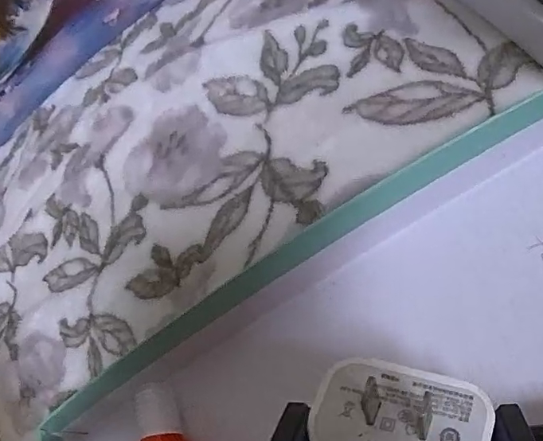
<question>So how far away from us is pixel 20,56 in this picture? Roughly is fine.</question>
<answer>365 millimeters</answer>
<question>So how far away from us is pixel 256,251 in this picture? Roughly is fine.</question>
<answer>215 millimeters</answer>
<question>So how far away from us is pixel 505,84 in this picture? Roughly is fine.</question>
<answer>188 millimeters</answer>
<question>So how far away from us is pixel 253,289 in this picture? Roughly is fine.</question>
<answer>184 millimeters</answer>
<question>So how far away from us is pixel 486,190 in this picture? Roughly is fine.</question>
<answer>170 millimeters</answer>
